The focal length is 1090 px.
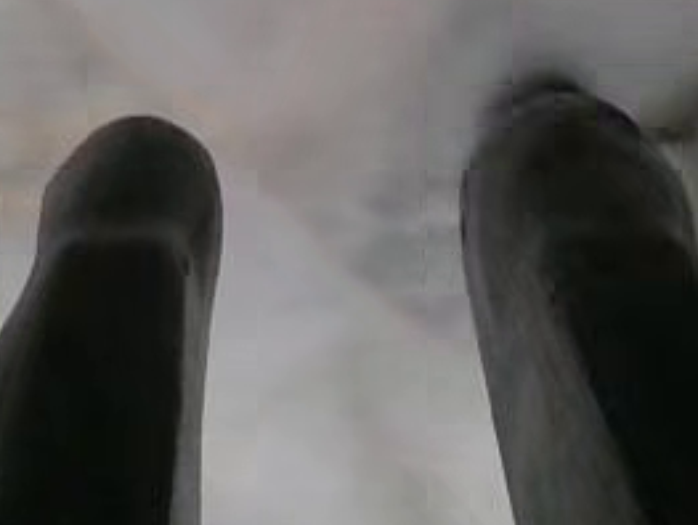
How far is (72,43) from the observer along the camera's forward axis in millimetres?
577

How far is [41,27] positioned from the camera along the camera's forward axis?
22.70 inches

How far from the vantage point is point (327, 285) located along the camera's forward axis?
59.7cm

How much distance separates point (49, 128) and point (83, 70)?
0.127ft

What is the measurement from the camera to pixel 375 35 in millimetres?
562

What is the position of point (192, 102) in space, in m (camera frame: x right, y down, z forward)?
(-0.085, -0.087, 0.579)

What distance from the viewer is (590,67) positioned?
1.830 feet

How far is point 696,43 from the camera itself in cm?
55.1

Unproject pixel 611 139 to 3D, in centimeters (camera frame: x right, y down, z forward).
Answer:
(2.1, -1.0, 9.0)

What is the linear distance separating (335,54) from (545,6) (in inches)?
4.34

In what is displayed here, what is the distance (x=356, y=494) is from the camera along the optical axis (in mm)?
625

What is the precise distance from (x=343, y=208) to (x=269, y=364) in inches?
3.86

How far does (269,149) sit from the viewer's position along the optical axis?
1.908ft

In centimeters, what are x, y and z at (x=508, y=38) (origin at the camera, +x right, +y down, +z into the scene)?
(8.1, -11.6, 55.7)

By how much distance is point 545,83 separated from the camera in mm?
560

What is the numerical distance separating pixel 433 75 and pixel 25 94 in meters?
0.225

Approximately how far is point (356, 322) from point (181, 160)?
1.666 ft
